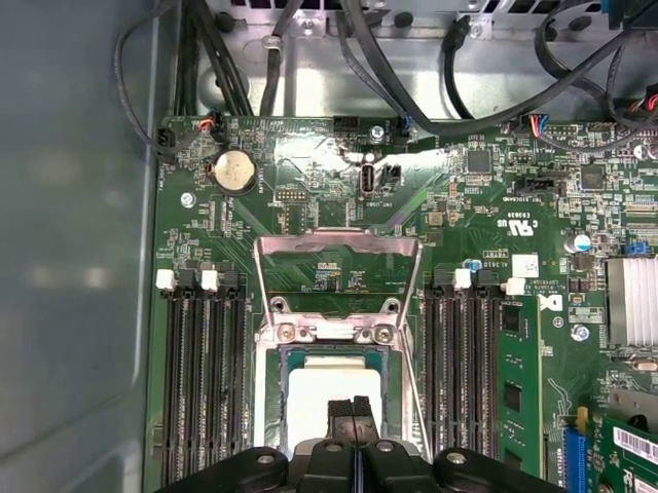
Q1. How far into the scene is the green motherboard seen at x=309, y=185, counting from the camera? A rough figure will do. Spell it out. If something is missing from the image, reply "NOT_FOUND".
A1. Two hundred five millimetres

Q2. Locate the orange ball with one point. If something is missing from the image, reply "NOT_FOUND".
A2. NOT_FOUND

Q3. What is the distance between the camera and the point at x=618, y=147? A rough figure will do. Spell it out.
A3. Two hundred six millimetres

